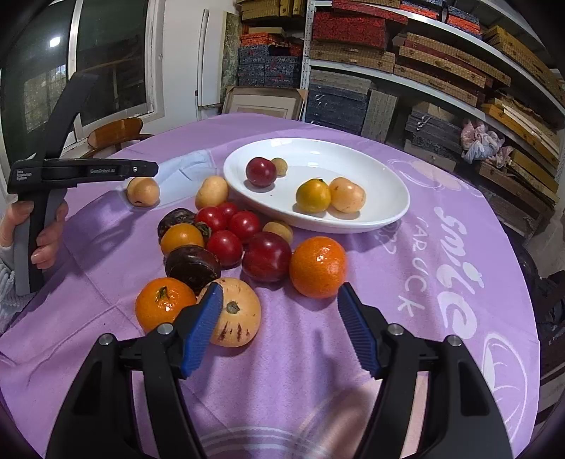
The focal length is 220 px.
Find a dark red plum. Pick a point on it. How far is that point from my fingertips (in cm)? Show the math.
Where the fingertips would meet: at (281, 292), depth ≈ 12.9 cm
Dark red plum: at (260, 172), depth ≈ 25.7 cm
Forward = object depth − fingertip depth = 25.7 − 12.9 = 12.8 cm
Right of the fingertips ≈ -2.4 cm
Down from the fingertips ≈ -11.0 cm
Straight-line distance = √(forward² + right² + down²) = √(12.8² + (-2.4)² + (-11.0)²) = 17.0 cm
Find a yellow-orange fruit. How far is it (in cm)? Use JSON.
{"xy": [313, 195], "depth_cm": 21.6}
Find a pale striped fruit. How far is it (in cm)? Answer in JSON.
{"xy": [234, 312], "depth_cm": 11.8}
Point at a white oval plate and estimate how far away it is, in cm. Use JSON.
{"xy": [353, 165], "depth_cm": 35.0}
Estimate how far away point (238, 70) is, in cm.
139.1
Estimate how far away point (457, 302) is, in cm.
16.2
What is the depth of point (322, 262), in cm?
15.0
